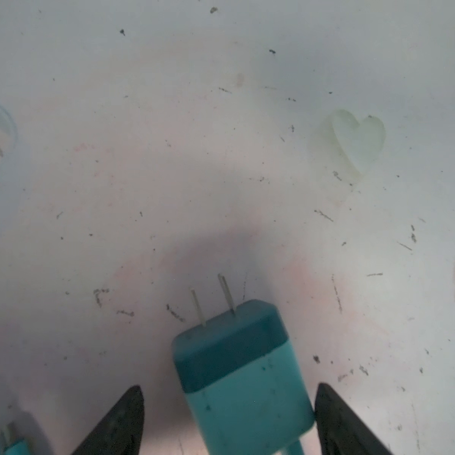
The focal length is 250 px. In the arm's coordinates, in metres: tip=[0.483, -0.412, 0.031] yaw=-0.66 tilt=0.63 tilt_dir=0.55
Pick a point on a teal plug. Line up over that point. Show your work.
Teal plug: at (243, 366)
Going straight down, the gripper lands at: (224, 396)
Error right in the picture ≈ 0.004 m
Error up in the picture ≈ 0.012 m
Picture right, in the arm's axes = (cos(yaw), sin(yaw)) = (cos(-0.66), sin(-0.66)) = (0.790, -0.613)
Picture up, in the arm's axes = (-sin(yaw), cos(yaw)) = (0.613, 0.790)
Move = error right · picture right + error up · picture up = 0.004 · (0.790, -0.613) + 0.012 · (0.613, 0.790) = (0.011, 0.007) m
New position = tip + move = (0.483, -0.412) + (0.011, 0.007) = (0.494, -0.405) m
Length of the move = √(0.011² + 0.007²) = 0.013 m
Lined up already (within 0.02 m)? 0.013 < 0.02, so yes
